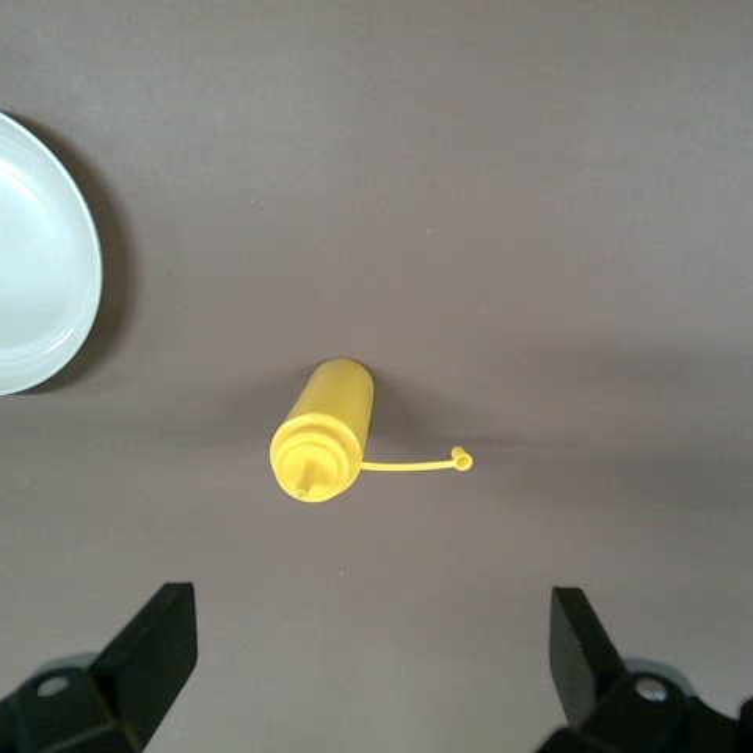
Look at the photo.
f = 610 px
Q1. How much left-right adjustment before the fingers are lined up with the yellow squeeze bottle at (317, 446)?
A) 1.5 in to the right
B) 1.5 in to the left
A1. B

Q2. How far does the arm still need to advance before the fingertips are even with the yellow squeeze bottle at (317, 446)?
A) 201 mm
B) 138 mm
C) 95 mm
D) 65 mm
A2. B

